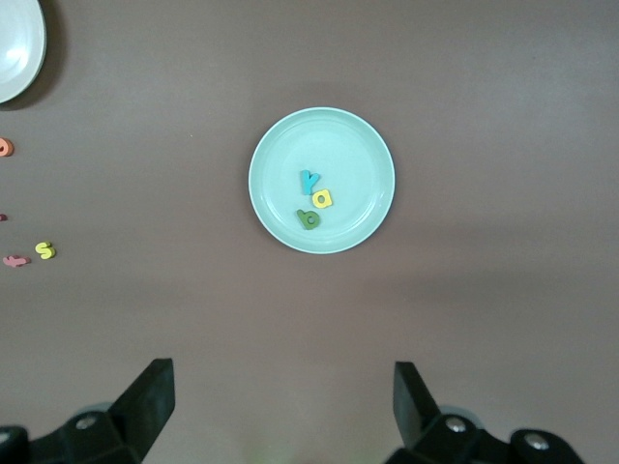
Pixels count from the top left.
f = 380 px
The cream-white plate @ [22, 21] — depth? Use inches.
19 inches
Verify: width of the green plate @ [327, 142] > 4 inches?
yes
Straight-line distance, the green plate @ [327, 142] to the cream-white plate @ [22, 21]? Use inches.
17 inches
